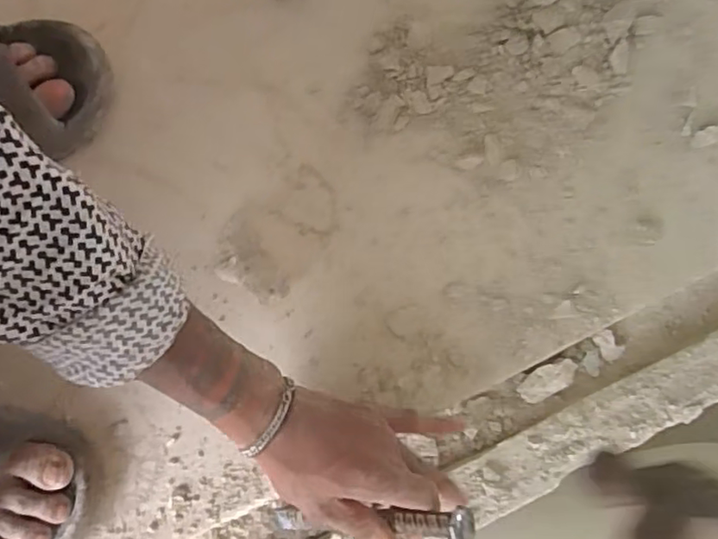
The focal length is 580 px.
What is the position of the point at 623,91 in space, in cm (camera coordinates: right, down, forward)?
(22.9, -15.3, 50.4)

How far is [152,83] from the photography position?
1.690 ft

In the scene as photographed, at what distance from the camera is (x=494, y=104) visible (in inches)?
19.76

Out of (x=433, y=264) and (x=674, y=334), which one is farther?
(x=674, y=334)

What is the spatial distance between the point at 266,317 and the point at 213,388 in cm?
12.7

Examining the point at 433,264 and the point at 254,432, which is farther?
the point at 433,264

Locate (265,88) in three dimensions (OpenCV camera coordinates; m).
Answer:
(-0.083, -0.160, 0.516)

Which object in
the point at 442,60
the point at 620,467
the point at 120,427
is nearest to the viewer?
the point at 620,467

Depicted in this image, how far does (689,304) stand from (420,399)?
27.4cm

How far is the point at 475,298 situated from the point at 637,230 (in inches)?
5.83

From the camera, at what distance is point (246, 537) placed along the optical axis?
48.4cm

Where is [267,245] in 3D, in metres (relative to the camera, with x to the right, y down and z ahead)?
(-0.076, -0.020, 0.485)

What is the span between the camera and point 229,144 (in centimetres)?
50.6

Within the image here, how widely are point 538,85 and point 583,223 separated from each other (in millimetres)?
124

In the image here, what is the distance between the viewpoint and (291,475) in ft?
1.25

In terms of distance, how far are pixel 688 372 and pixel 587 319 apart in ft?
0.37

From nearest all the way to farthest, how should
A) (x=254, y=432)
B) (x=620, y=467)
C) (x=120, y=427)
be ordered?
(x=620, y=467) < (x=254, y=432) < (x=120, y=427)

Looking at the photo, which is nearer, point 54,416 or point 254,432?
point 254,432

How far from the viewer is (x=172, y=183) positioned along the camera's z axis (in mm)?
497

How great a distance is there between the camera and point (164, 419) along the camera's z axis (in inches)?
18.30

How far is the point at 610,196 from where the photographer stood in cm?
49.2

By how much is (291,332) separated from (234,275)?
0.07m

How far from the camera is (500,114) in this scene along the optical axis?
0.50 m
